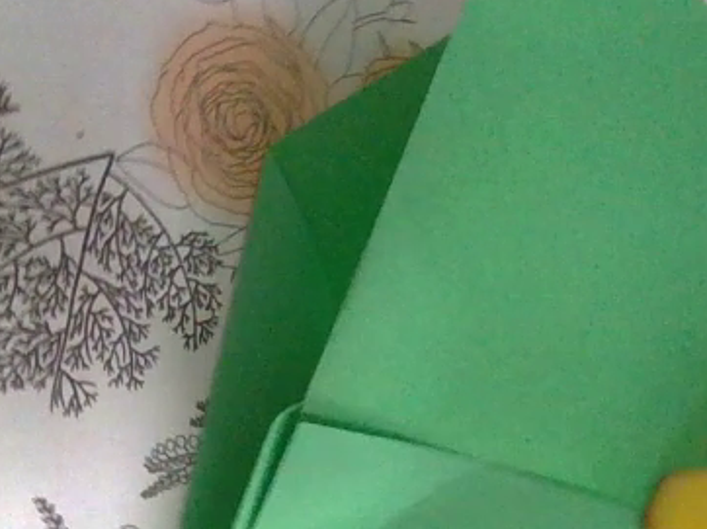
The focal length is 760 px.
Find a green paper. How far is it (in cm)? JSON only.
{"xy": [575, 309], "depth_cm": 14.5}
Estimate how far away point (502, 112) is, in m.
0.13
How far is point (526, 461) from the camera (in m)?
0.15
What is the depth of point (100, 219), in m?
0.14
